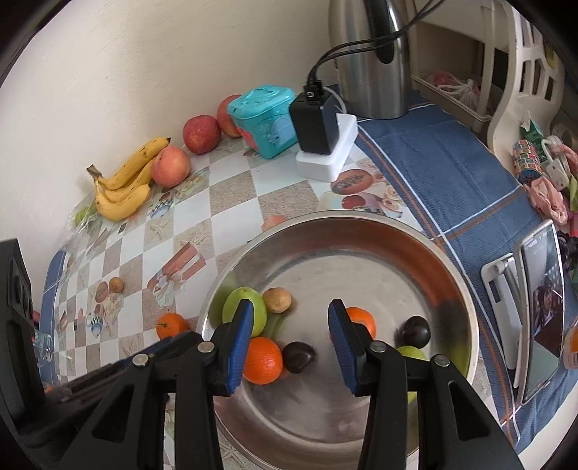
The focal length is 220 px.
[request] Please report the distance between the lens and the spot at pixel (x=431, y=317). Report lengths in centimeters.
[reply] The spot at pixel (x=431, y=317) sits 15.4cm from the camera.
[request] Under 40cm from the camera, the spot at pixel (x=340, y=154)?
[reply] yes
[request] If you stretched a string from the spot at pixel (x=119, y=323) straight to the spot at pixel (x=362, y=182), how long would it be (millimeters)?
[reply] The straight-line distance between the spot at pixel (x=119, y=323) and the spot at pixel (x=362, y=182) is 389mm.
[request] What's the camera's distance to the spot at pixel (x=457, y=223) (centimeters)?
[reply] The distance from the camera to the spot at pixel (x=457, y=223) is 18.5cm.
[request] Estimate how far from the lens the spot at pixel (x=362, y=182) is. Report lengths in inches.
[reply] The depth of the spot at pixel (x=362, y=182) is 9.5in.
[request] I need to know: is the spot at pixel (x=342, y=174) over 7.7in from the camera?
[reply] yes
